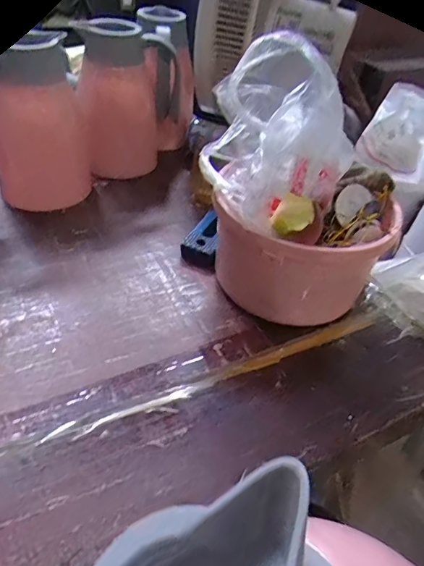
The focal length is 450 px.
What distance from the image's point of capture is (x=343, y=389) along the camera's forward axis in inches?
19.43

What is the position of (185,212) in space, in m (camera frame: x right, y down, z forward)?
(-0.043, -0.115, 0.726)

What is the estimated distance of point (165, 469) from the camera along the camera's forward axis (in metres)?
0.408

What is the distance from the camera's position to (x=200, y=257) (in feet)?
2.063

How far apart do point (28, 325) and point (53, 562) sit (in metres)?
0.256

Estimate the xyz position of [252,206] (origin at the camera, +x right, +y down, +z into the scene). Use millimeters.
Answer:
(42, -79, 463)

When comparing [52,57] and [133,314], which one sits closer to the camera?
[133,314]

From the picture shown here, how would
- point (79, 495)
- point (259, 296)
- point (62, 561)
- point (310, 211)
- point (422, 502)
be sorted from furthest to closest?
point (422, 502)
point (259, 296)
point (310, 211)
point (79, 495)
point (62, 561)

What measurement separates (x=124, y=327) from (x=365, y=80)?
172.1cm

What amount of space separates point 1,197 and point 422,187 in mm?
1453

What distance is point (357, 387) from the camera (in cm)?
49.8

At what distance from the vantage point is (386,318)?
590 mm

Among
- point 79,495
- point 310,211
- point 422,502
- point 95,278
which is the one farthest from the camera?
point 422,502

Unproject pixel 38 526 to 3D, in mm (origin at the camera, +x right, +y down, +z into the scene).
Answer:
(-139, 196, 359)

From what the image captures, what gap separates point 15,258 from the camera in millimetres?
605

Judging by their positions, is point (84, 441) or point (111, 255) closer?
point (84, 441)

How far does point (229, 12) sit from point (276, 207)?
46.6cm

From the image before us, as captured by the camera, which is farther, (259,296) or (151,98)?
(151,98)

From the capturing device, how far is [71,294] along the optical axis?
1.844ft

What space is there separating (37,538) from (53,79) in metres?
0.559

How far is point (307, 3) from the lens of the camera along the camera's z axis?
86.2 centimetres

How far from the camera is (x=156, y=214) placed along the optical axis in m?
0.717

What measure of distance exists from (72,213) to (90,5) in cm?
159.9
